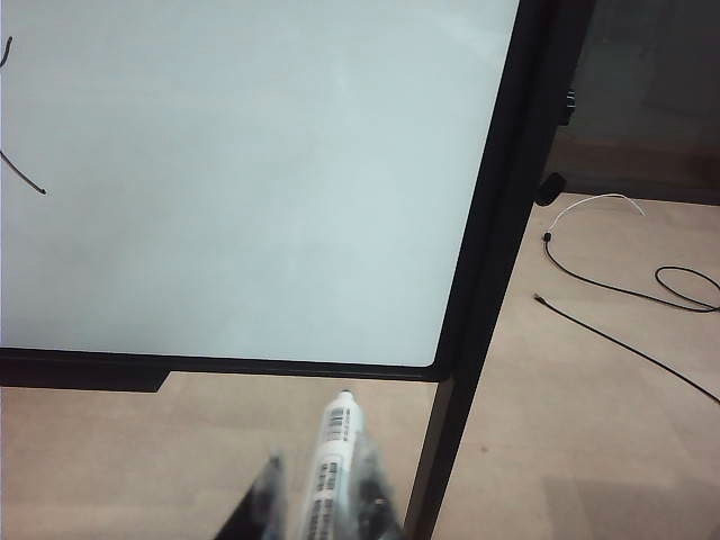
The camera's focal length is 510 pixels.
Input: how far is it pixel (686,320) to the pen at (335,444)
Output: Approximately 1.96 m
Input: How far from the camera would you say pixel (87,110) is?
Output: Approximately 0.30 m
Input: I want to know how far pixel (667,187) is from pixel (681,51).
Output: Approximately 0.67 m
